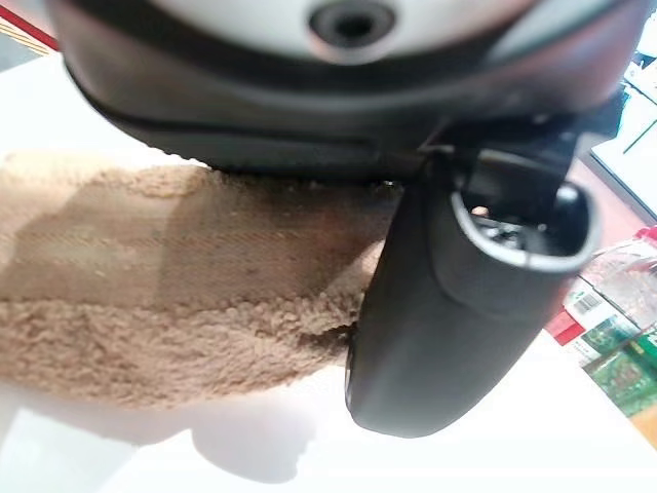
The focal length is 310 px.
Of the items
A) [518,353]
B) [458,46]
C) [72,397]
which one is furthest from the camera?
[72,397]

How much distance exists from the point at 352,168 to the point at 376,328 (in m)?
0.04

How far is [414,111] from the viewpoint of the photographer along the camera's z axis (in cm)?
5.1

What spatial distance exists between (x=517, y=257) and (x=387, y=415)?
0.189ft

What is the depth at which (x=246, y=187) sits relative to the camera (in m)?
0.08

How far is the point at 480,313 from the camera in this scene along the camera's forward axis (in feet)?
0.20

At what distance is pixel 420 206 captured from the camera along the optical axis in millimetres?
64

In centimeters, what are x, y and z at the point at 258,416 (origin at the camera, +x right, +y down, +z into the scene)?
(-3.6, 6.4, 12.8)

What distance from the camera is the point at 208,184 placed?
0.274 feet

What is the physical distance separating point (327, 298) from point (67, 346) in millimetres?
73

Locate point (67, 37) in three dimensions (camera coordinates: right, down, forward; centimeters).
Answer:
(-3.8, -3.1, 4.1)

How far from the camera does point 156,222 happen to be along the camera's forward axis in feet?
0.27

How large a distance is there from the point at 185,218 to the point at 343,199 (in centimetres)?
4.3

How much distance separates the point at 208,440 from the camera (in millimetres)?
113

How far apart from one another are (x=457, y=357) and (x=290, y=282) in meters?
0.04

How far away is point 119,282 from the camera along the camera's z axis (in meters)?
0.08

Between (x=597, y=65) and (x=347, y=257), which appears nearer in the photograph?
(x=597, y=65)

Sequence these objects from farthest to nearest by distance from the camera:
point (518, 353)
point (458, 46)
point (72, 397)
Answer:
point (72, 397) → point (518, 353) → point (458, 46)

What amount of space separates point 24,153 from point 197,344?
71mm

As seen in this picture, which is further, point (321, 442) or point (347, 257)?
point (321, 442)

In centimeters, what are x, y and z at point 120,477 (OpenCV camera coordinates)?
(-6.8, 6.6, 9.3)

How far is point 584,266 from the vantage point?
57 mm

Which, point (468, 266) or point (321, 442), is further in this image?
point (321, 442)
